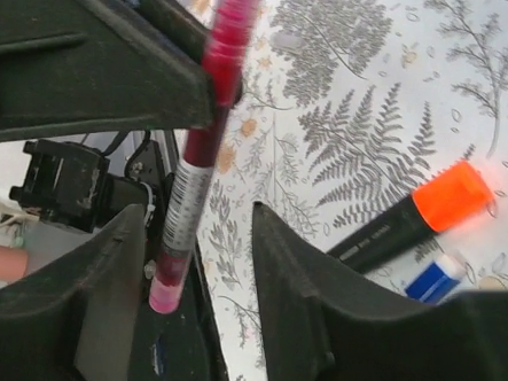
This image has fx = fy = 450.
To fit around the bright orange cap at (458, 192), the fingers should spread 3.4 cm.
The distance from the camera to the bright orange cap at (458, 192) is 23.1 cm.
